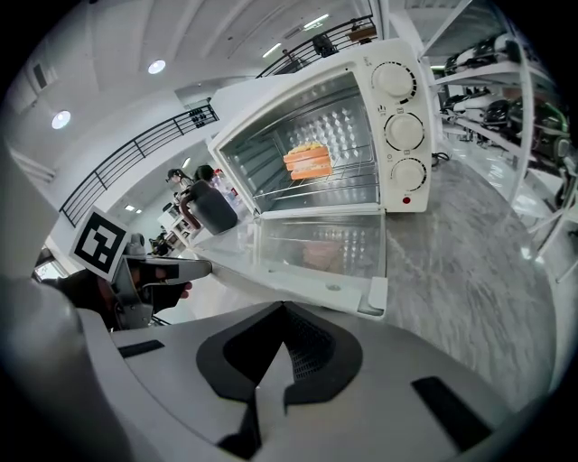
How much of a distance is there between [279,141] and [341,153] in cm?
22.8

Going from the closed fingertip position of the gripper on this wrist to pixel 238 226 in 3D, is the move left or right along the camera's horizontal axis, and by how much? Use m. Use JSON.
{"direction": "left", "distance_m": 0.174}

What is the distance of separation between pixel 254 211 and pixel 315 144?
0.248 meters

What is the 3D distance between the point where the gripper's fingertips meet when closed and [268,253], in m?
0.207

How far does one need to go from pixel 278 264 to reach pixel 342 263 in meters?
0.124

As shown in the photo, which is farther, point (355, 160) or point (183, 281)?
point (355, 160)

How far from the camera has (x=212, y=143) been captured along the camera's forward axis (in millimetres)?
267

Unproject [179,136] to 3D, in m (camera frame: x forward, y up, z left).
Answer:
(3.004, 2.986, 3.319)

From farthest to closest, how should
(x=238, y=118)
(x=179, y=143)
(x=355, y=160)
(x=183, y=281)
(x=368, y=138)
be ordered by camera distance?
(x=179, y=143) > (x=355, y=160) > (x=368, y=138) > (x=238, y=118) > (x=183, y=281)

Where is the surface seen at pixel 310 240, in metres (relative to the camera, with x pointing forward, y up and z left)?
(0.278, -0.016, -0.049)

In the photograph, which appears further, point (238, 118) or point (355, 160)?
point (355, 160)

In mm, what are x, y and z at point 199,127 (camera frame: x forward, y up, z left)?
(3366, 3510, 2905)

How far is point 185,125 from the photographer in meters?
3.065

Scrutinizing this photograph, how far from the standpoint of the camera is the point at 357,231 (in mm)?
238

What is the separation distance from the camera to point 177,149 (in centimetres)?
306.1

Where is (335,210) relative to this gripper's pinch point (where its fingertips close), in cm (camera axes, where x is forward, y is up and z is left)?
(16.2, 9.9, -10.8)

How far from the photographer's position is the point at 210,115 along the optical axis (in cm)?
348.3

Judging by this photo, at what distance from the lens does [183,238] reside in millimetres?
2421

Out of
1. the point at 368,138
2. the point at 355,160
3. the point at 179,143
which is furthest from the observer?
the point at 179,143

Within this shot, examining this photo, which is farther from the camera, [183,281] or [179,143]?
[179,143]

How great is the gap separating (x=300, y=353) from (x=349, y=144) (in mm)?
483

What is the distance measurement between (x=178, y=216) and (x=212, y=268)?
9.343 ft

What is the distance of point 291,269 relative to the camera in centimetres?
24.6

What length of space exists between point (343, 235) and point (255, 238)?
0.240 meters

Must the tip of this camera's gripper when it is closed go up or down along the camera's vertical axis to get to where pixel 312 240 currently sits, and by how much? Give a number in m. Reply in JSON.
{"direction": "up", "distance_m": 0.037}

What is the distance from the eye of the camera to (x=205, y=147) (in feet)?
13.233

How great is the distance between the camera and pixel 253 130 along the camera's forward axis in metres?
0.252
